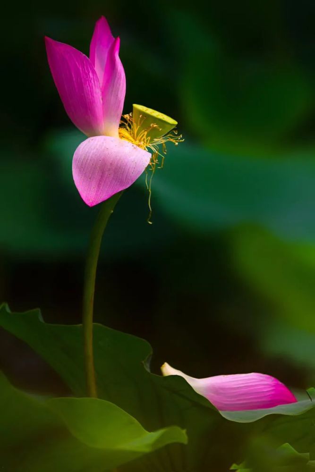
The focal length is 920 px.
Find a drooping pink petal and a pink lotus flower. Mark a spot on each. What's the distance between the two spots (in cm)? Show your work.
Drooping pink petal: pixel (239, 390), depth ~ 70.5 cm
Pink lotus flower: pixel (100, 115), depth ~ 66.9 cm
Gap across the image ~ 23.0 cm
Depth gap = 70.5 - 66.9 = 3.6 cm
Distance = sqrt(gap across the image**2 + depth gap**2) = sqrt(23.0**2 + 3.6**2) = 23.3 cm
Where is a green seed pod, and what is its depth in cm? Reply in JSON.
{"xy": [152, 121], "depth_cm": 69.1}
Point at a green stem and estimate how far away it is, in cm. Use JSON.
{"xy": [90, 289], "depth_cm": 67.1}
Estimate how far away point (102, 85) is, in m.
0.679
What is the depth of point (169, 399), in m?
0.689
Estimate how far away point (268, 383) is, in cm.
70.3
